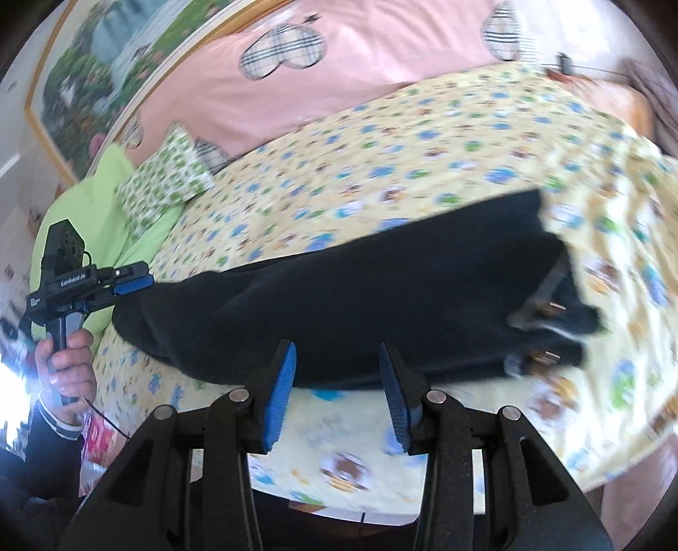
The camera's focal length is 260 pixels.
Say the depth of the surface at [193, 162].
Measured from the camera, the surface at [193, 162] is 62.4 cm away.
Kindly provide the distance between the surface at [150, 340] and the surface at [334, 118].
distance from the surface at [150, 340] to the surface at [334, 118] is roughly 58.7 cm
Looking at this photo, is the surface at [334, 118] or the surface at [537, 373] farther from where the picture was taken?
Given the surface at [334, 118] and the surface at [537, 373], the farther one from the lens is the surface at [334, 118].
